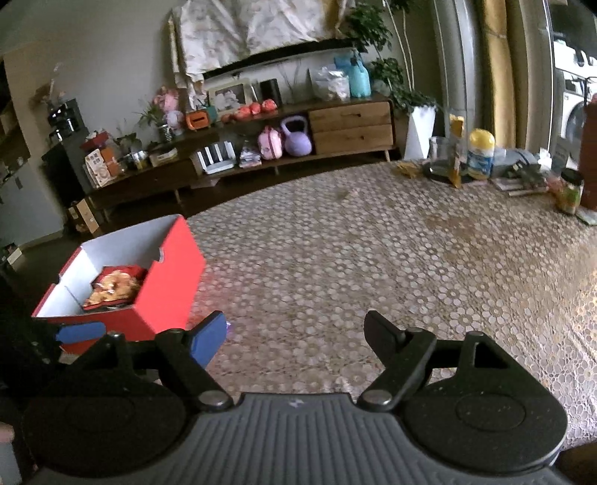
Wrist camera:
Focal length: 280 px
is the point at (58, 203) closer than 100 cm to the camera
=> no
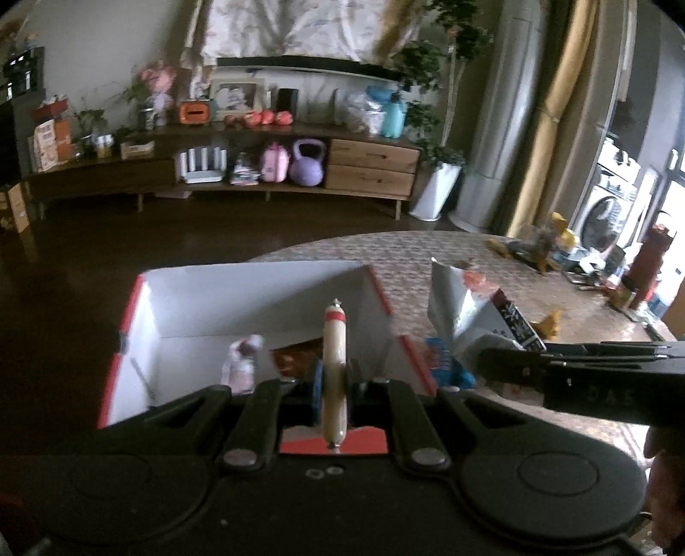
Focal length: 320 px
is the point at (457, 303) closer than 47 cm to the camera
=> yes
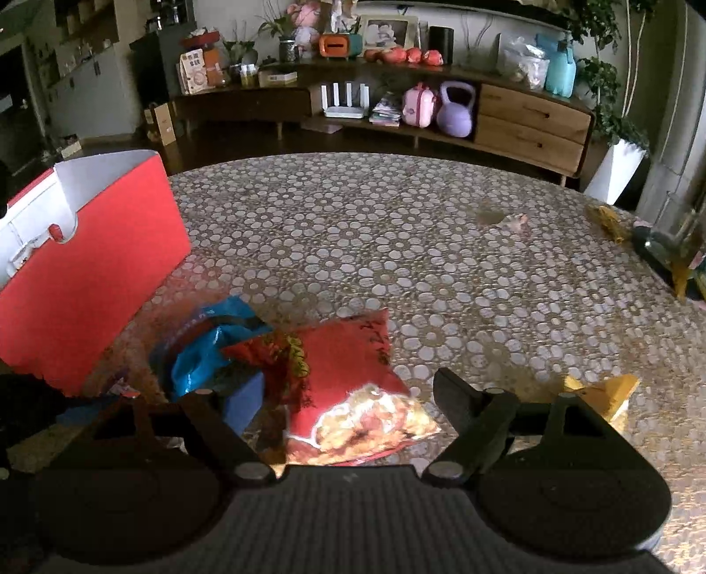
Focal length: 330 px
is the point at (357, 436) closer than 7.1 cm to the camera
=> no
